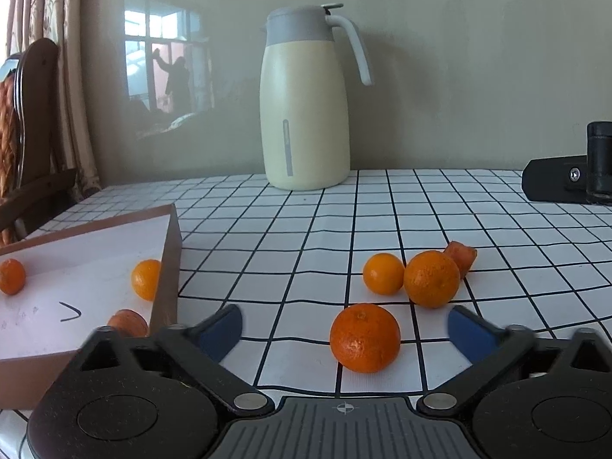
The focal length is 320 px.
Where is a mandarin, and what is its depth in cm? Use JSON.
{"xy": [365, 337], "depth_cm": 16.0}
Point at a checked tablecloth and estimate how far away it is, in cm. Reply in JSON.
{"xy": [540, 277], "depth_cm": 23.9}
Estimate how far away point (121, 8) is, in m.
0.45
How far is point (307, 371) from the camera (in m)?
0.17
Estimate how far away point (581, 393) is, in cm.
5.3
